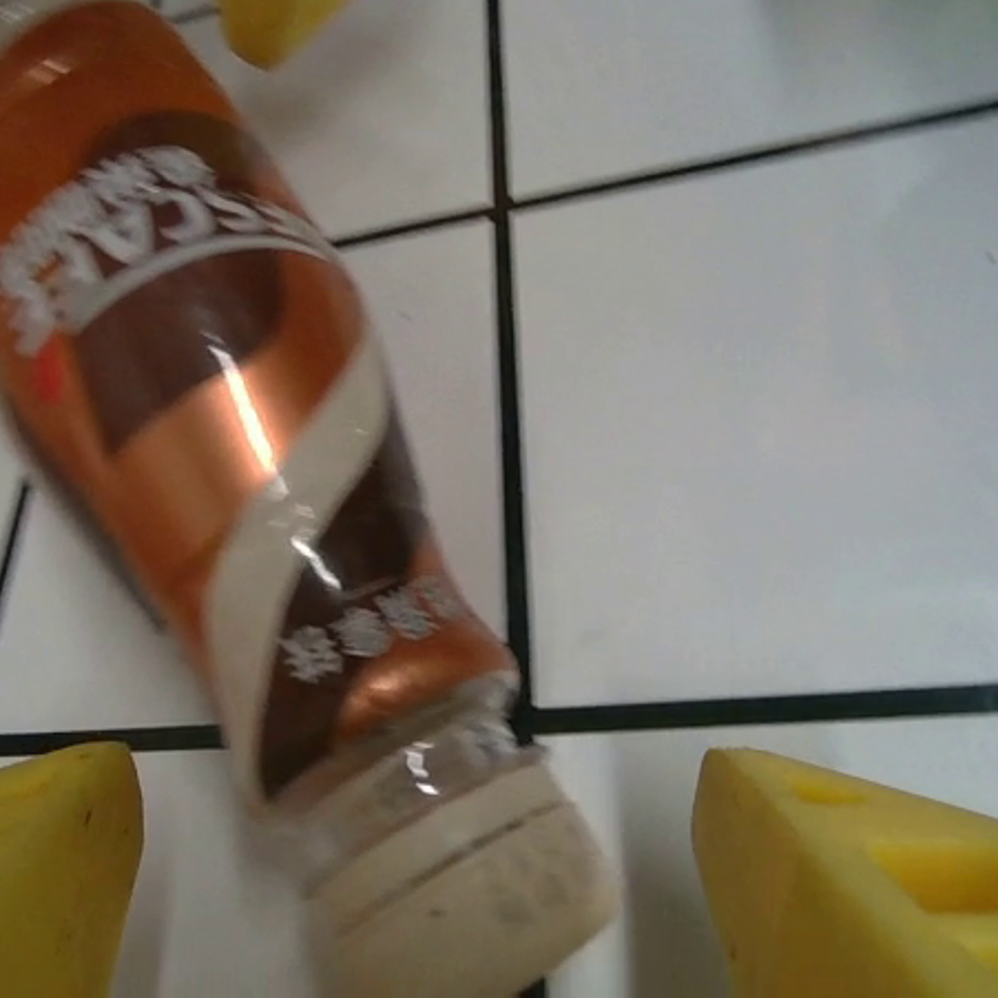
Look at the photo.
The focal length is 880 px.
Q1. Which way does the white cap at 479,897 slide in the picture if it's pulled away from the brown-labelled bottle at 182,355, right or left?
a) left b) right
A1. b

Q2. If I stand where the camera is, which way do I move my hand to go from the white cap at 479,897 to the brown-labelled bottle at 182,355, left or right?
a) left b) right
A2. a

